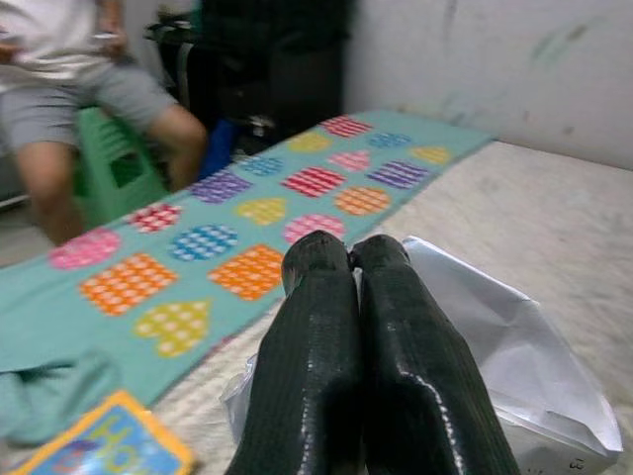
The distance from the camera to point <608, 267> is 0.719 m.
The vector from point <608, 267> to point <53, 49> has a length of 1.447 m.
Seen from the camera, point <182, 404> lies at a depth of 0.533 m.
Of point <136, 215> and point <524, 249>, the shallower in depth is point <524, 249>.
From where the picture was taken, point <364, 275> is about 0.082 m away.
